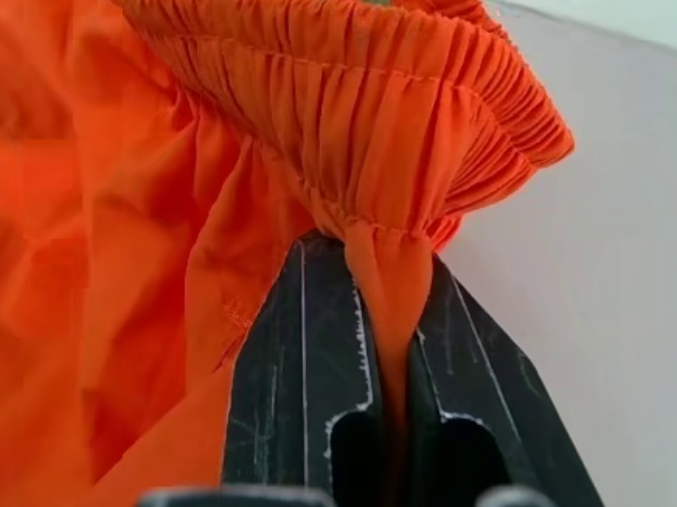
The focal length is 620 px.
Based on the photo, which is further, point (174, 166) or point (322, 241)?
point (174, 166)

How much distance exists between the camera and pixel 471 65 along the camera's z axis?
0.218 feet

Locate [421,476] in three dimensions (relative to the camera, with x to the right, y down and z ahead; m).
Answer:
(0.008, 0.022, 0.063)

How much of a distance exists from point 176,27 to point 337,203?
3.7cm

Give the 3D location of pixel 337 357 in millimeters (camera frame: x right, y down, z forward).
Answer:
(0, 10, 63)

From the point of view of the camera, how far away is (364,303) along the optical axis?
0.224 feet

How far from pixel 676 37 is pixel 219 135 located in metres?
0.397

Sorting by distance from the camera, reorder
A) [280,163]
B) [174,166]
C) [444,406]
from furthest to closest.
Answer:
[174,166] > [280,163] > [444,406]

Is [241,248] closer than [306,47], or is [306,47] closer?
[306,47]

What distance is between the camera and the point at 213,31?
3.11 inches

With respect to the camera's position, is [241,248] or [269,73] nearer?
[269,73]

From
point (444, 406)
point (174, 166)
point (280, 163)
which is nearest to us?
point (444, 406)

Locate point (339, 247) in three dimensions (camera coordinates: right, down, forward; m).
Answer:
(0.000, -0.001, 0.075)

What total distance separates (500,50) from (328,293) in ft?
0.110

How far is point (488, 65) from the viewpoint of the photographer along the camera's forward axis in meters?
0.068

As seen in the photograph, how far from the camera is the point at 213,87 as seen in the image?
88mm

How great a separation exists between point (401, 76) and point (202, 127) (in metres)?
0.069

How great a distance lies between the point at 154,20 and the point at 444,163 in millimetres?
50

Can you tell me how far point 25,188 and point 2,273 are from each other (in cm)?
3.5

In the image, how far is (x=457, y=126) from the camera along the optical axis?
6.9 cm

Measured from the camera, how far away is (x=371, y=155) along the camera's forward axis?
0.228 ft

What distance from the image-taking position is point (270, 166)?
0.097 meters

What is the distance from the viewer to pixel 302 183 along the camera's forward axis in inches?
3.08
